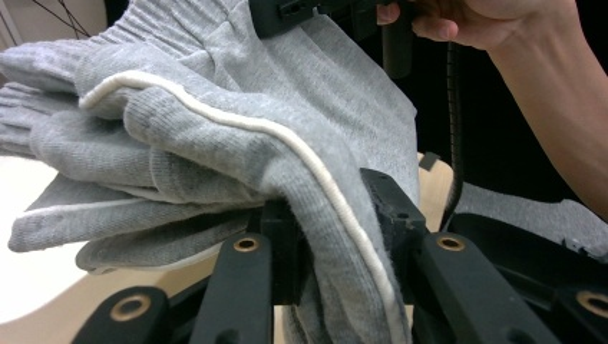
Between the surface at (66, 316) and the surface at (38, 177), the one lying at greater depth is the surface at (38, 177).
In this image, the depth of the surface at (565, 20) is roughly 22 centimeters.
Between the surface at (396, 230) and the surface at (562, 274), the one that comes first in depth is the surface at (396, 230).
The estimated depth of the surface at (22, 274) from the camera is 29 centimeters.
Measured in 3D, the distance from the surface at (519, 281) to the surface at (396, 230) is 37 centimeters.
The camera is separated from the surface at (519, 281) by 35 centimeters.
